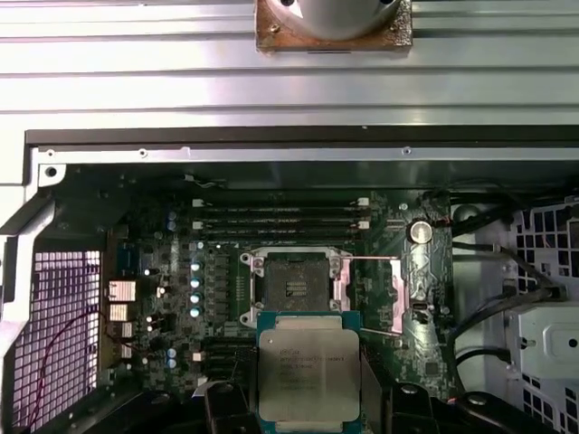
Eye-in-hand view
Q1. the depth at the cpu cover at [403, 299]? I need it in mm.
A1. 325 mm

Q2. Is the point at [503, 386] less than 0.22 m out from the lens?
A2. No

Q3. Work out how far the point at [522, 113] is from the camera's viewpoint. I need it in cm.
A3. 35.2 cm

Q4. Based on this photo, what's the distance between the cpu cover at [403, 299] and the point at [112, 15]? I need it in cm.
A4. 40.6 cm

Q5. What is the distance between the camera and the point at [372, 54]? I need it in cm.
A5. 36.3 cm

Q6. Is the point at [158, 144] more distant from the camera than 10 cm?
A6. Yes

